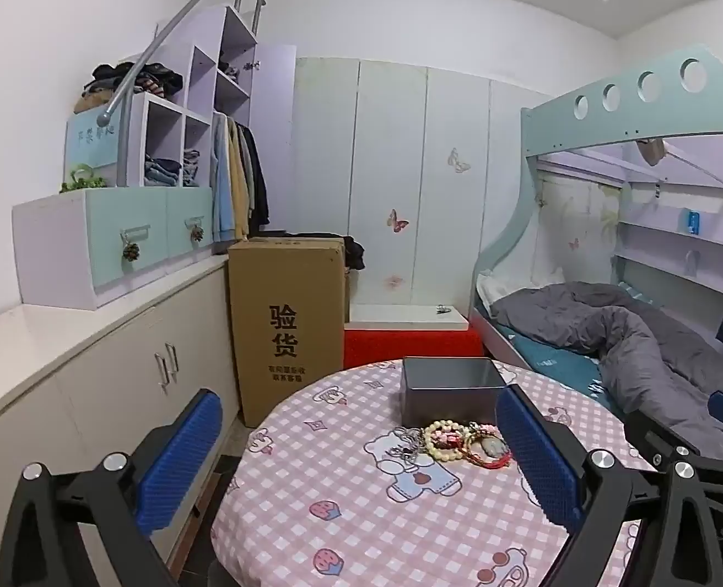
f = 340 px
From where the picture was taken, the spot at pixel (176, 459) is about 7.5 centimeters away.
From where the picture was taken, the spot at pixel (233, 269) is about 123.4 centimeters away.
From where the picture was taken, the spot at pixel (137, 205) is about 78.1 centimeters away.
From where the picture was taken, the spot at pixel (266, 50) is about 152.1 centimeters away.
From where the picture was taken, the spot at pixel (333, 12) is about 154.9 centimeters away.
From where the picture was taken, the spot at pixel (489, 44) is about 162.1 centimeters away.
